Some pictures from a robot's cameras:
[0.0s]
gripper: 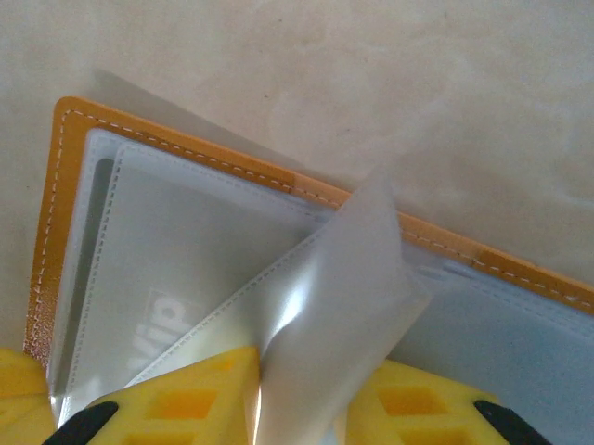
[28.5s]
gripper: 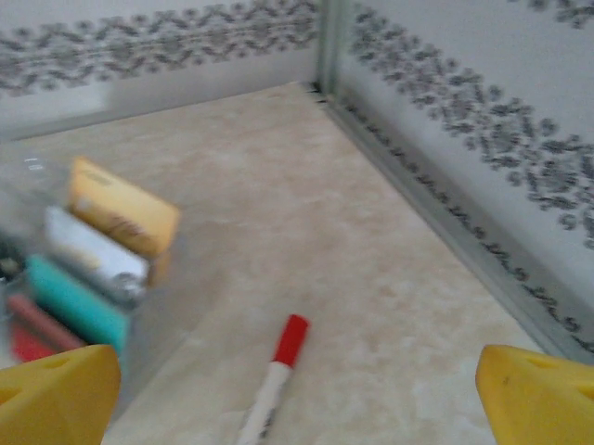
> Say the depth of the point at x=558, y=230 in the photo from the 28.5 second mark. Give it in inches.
around 12.3 inches
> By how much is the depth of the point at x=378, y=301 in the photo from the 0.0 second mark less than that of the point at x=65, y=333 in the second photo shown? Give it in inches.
5.5 inches
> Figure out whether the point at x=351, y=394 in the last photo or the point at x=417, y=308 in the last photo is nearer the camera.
the point at x=351, y=394 in the last photo
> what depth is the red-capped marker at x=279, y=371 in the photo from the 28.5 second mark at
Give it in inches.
around 9.6 inches
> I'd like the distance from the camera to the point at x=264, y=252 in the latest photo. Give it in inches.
around 12.9 inches
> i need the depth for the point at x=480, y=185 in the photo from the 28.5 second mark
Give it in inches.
around 14.8 inches
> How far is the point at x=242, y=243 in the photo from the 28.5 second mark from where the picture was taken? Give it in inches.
around 13.2 inches
